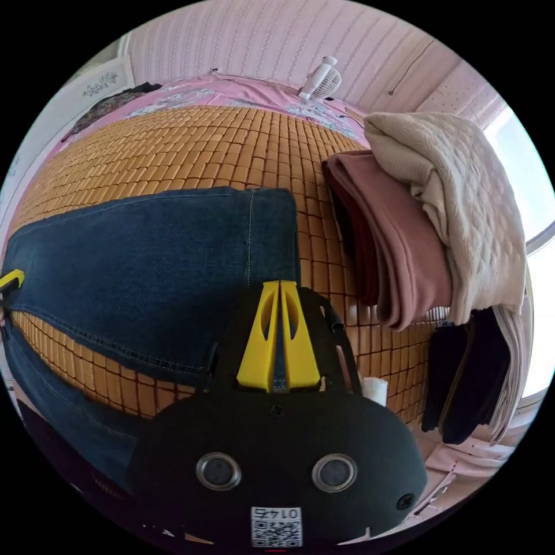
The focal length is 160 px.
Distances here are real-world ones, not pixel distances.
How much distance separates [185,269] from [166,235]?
4.5 centimetres

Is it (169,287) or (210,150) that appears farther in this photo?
(210,150)

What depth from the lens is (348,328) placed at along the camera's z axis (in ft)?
0.561

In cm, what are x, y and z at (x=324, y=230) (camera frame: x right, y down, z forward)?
(5.9, -6.7, 20.2)

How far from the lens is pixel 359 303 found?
0.600 feet

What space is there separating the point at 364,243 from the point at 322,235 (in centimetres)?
5.9

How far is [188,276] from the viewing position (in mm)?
132

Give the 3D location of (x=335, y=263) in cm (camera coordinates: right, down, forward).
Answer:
(6.8, -2.3, 18.8)

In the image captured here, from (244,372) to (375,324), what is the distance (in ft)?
0.609

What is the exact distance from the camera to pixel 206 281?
13.5 cm

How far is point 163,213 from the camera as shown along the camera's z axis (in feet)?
0.456

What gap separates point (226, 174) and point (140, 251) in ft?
0.495

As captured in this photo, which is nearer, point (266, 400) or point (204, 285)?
point (266, 400)

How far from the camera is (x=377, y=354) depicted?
173 millimetres

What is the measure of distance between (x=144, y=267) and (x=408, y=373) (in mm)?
366

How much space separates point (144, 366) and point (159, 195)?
185 millimetres

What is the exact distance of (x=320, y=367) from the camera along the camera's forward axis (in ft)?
0.203

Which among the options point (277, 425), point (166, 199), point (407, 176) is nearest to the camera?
point (277, 425)

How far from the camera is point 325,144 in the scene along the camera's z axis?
28.8 centimetres

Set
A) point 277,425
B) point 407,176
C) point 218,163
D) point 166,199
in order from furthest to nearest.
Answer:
1. point 218,163
2. point 166,199
3. point 407,176
4. point 277,425

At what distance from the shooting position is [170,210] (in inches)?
5.56

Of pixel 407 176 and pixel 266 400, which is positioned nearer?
pixel 266 400

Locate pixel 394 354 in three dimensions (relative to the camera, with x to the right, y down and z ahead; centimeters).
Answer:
(16.1, 10.1, 17.9)
